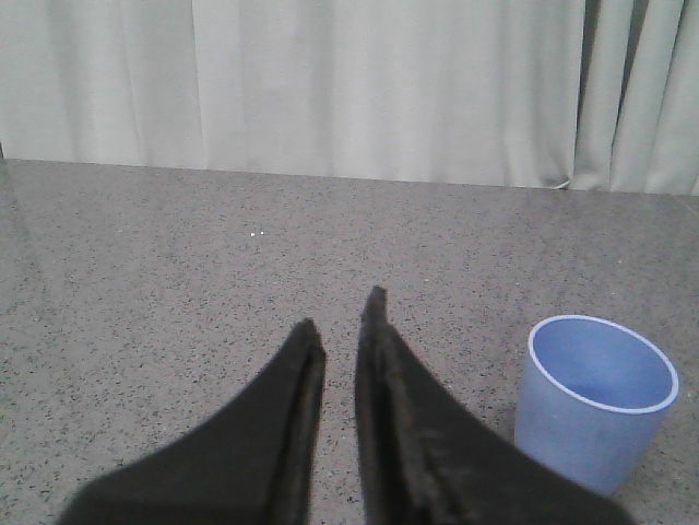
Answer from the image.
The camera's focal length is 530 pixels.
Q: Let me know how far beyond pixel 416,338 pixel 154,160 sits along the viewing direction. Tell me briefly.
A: Approximately 30.1 cm.
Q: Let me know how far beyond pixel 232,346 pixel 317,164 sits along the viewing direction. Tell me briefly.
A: Approximately 31.8 cm.
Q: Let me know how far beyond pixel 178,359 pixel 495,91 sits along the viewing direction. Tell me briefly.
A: Approximately 28.0 cm.
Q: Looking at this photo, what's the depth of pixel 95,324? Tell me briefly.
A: It's about 46.9 cm away.
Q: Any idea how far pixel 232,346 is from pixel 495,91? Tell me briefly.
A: Best guess: 48.6 cm.
